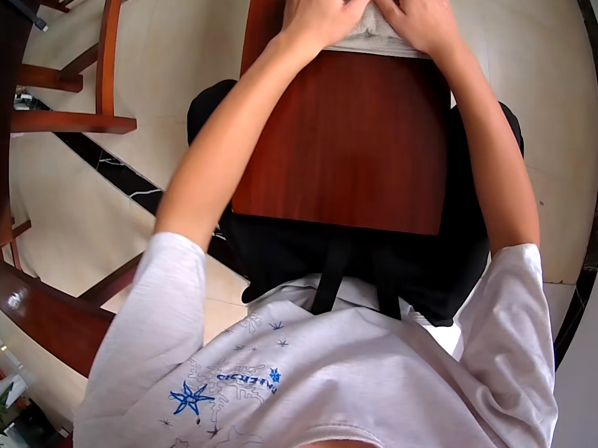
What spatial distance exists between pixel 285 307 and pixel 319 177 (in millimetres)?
189

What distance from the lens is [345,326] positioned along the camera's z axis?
0.346 meters

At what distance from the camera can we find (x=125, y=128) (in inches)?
32.73

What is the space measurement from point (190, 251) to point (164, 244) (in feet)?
0.094

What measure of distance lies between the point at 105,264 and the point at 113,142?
21.36 inches

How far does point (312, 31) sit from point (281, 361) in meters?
0.358

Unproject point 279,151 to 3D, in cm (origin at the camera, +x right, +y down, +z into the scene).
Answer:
(-2.5, -9.6, 36.3)

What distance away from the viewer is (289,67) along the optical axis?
281 mm

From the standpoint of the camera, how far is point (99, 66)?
0.668 m

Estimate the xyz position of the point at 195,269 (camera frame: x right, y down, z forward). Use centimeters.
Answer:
(-10.4, 4.6, 26.8)

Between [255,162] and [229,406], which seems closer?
[229,406]

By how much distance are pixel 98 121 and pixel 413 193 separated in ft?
3.098

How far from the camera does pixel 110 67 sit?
0.687 metres

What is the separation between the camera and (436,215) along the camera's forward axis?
340 millimetres

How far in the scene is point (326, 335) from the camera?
0.318m

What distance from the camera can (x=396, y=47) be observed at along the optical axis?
0.986 ft

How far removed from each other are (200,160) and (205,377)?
21.6cm

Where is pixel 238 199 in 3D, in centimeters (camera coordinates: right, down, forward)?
(-8.3, -3.4, 38.1)

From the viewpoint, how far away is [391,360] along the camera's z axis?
0.810 feet
